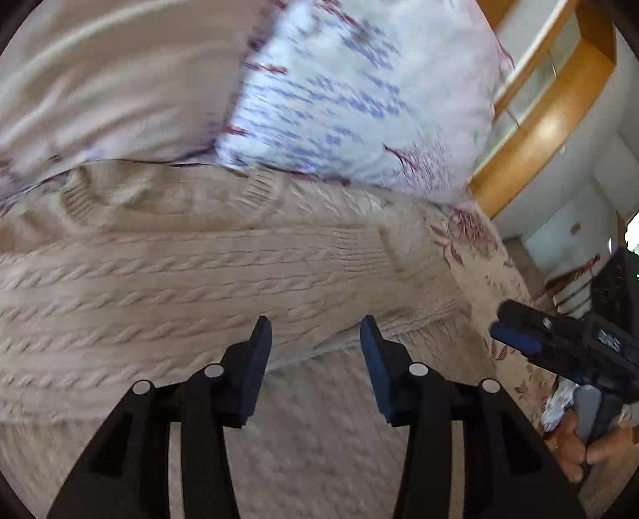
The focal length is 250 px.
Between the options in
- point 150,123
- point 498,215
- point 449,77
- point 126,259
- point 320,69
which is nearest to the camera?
point 126,259

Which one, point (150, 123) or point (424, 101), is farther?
point (424, 101)

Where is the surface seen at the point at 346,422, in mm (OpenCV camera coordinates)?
(16, 99, 130)

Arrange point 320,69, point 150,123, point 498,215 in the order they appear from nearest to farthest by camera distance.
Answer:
point 150,123, point 320,69, point 498,215

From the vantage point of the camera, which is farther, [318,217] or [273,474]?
[318,217]

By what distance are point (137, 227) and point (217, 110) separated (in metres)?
0.13

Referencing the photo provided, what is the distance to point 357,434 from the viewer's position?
128mm

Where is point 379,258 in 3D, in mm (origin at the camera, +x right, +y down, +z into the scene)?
(53, -1, 216)

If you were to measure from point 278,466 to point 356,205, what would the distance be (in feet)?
0.74

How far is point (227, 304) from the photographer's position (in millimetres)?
138

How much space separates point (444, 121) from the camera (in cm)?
26.1

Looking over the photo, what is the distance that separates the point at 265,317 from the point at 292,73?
21.6 cm

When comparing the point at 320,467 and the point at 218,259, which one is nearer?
the point at 320,467

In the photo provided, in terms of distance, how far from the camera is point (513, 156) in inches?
44.00

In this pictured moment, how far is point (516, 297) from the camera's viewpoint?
1.009ft

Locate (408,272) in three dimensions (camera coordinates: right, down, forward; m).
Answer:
(0.082, 0.012, 0.222)

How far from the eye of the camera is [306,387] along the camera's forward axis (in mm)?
133

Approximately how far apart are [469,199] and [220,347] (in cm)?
49.1

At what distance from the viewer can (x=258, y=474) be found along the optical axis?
9.4 cm

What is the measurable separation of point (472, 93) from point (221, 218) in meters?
0.37

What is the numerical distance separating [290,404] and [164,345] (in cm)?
7.6

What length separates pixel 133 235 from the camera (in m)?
0.13

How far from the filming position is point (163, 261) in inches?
5.20
